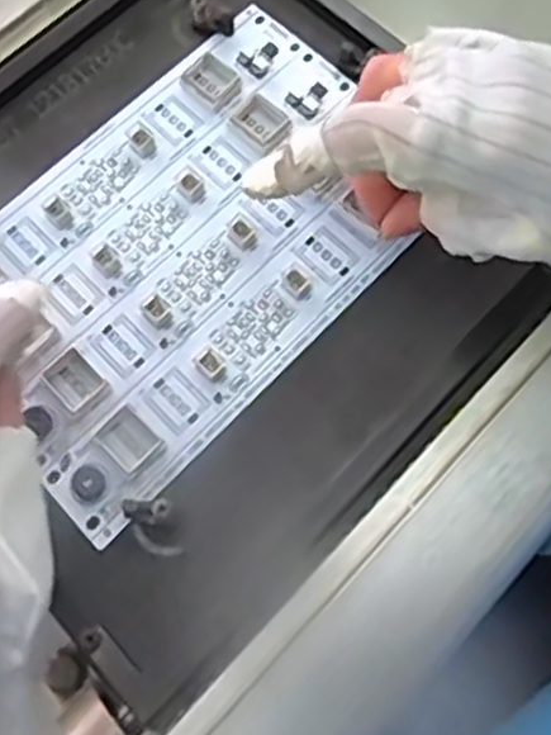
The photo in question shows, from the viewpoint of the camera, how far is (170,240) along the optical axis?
0.353 m

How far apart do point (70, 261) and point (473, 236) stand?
6.19 inches

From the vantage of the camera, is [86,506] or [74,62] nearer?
[86,506]

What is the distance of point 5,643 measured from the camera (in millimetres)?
240

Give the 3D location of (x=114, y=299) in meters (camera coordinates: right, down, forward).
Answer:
(-0.065, -0.027, 0.346)

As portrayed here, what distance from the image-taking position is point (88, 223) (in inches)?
13.91

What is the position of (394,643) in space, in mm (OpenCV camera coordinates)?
(39, 90, 322)

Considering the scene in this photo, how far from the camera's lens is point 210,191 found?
0.360 meters

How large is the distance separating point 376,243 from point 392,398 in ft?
0.250

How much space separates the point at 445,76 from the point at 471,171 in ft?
0.113

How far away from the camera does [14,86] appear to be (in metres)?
0.367

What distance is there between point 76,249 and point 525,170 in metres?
0.177

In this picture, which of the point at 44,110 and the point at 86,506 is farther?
the point at 44,110

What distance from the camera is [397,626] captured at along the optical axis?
321 mm

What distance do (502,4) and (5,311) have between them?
1.479 ft

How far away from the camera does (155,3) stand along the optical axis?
382 millimetres

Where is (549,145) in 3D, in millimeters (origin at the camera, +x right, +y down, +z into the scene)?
(82, -68, 267)

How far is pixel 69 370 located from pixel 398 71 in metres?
0.166

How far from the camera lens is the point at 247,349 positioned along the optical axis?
13.52 inches

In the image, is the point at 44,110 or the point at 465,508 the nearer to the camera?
the point at 465,508

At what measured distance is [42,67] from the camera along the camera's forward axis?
0.372 meters
